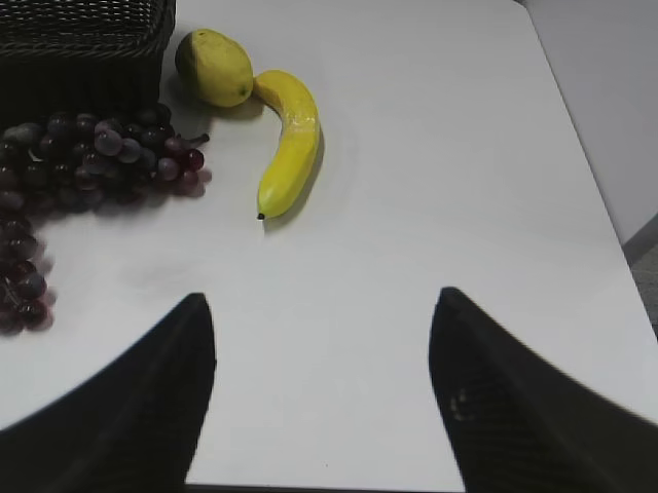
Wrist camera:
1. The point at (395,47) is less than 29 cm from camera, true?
no
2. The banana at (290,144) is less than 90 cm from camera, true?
yes
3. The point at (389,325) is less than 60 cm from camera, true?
yes
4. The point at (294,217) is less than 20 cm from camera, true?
no
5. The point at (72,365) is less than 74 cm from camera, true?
yes
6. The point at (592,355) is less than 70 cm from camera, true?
yes
